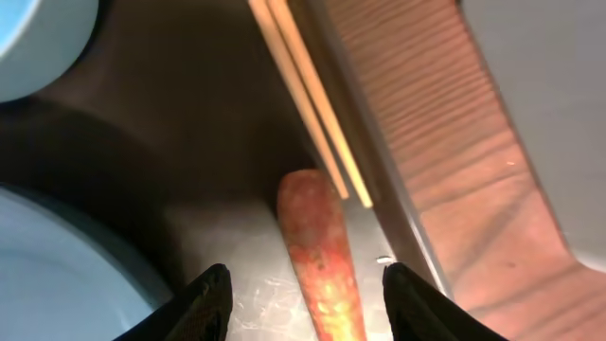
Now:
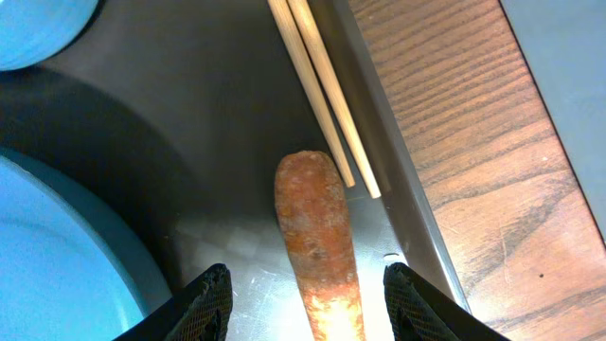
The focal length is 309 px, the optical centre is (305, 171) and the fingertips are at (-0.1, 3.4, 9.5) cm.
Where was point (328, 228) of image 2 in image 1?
[330, 241]
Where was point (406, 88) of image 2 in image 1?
[389, 105]
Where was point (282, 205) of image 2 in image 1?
[287, 221]
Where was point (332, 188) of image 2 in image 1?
[332, 204]
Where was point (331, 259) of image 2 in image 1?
[334, 268]
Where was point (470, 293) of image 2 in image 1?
[453, 286]
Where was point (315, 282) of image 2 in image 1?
[320, 289]
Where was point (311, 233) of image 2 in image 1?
[315, 246]
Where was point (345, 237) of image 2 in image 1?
[344, 247]
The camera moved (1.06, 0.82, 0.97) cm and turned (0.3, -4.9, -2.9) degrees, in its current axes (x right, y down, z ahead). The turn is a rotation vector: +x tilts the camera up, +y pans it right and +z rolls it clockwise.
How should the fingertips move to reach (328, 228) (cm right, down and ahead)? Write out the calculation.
In image 1: (330, 241)
Lens distortion: small
Corrected for the turn = (330, 241) rotated by (-0.3, 4.9, 2.9) degrees = (353, 245)
Shift in x = 353 - 328 = 25 px
Pixels from centre = 353 - 305 = 48 px
Depth = (focal length * move right - pixels from centre * move ahead) / shift = (309 * 1.06 - 48 * 0.97) / 25 = (327.54 - 46.56) / 25 = 280.98 / 25 = 11.2 cm
Right of the camera = (x - centre x) * depth / focal length = (328 - 305) * 11.2 / 309 = 0.8 cm
Down from the camera = (y - centre y) * depth / focal length = (228 - 171) * 11.2 / 309 = 2.1 cm
Offset = (right, down, depth) - fingertips = (0.8, 2.1, 11.2) - (-0.1, 3.4, 9.5) = (0.9, -1.3, 1.7) cm
Would closing now pinch that exact spot? no
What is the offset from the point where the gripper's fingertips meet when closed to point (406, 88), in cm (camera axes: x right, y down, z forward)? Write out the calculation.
In image 1: (389, 105)
Lens distortion: small
Corrected for the turn = (389, 105) rotated by (-0.3, 4.9, 2.9) degrees = (421, 110)
Shift in y = 110 - 88 = 22 px
Pixels from centre = 110 - 171 = -61 px
Depth = (focal length * move down - pixels from centre * move ahead) / shift = (309 * 0.82 - (-61) * 0.97) / 22 = (253.38 - (-59.17)) / 22 = 312.55 / 22 = 14.2 cm
Right of the camera = (x - centre x) * depth / focal length = (406 - 305) * 14.2 / 309 = 4.6 cm
Down from the camera = (y - centre y) * depth / focal length = (88 - 171) * 14.2 / 309 = -3.8 cm
Offset = (right, down, depth) - fingertips = (4.6, -3.8, 14.2) - (-0.1, 3.4, 9.5) = (4.7, -7.2, 4.7) cm
Would closing now pinch that exact spot? no
